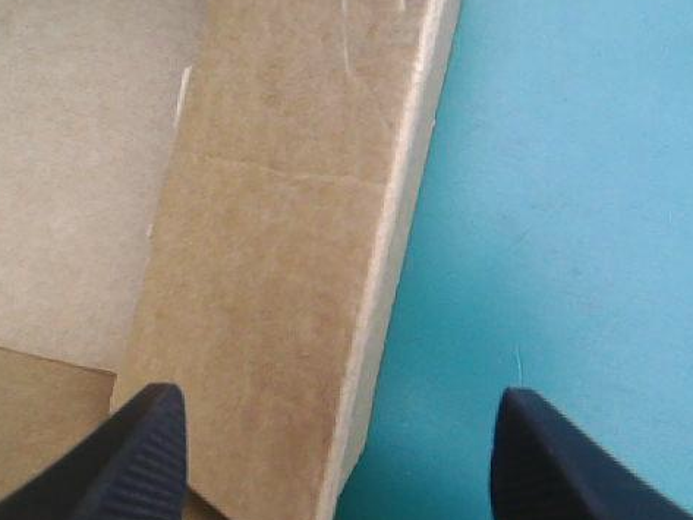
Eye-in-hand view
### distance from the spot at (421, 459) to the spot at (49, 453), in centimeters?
around 12.8cm

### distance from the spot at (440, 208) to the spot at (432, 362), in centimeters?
around 5.6cm

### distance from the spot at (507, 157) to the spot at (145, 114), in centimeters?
around 13.8cm

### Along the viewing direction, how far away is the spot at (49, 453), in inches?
around 7.9in

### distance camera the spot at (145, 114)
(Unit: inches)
around 11.0in

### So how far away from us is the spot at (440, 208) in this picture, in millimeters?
around 265mm

